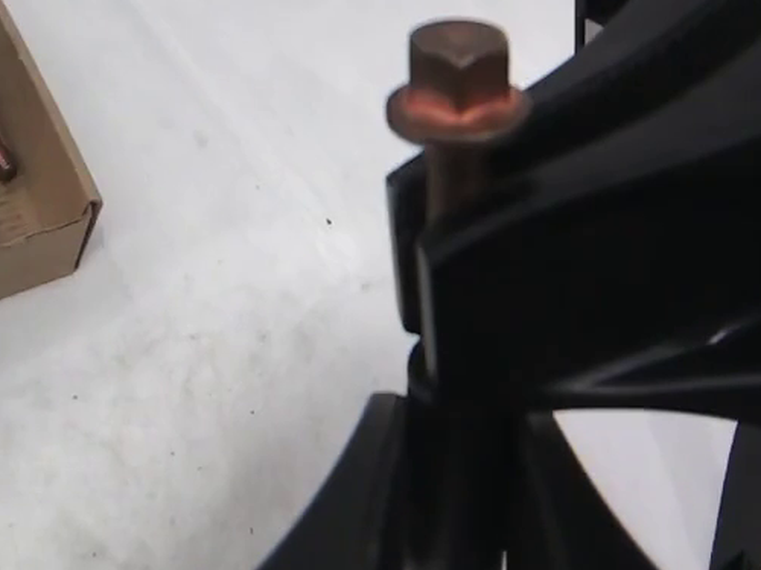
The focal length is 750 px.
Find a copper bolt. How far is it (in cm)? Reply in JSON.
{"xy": [458, 79], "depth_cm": 8.6}
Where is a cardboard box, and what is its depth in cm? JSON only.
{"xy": [9, 199], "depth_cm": 31.2}
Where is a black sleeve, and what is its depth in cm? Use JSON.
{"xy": [452, 547], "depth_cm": 10.7}
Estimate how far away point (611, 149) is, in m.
0.091
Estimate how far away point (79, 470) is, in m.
0.273
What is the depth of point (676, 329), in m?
0.097
